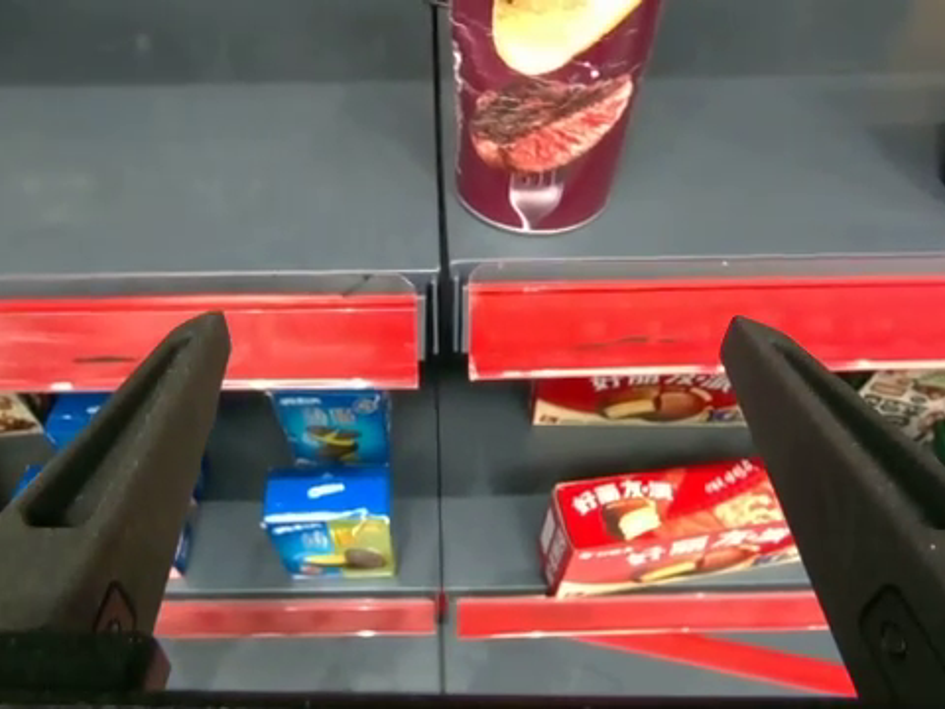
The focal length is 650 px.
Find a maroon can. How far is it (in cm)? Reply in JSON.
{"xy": [548, 52], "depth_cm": 20.5}
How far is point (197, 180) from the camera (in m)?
0.285
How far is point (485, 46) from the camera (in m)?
0.214
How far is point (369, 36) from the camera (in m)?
0.343
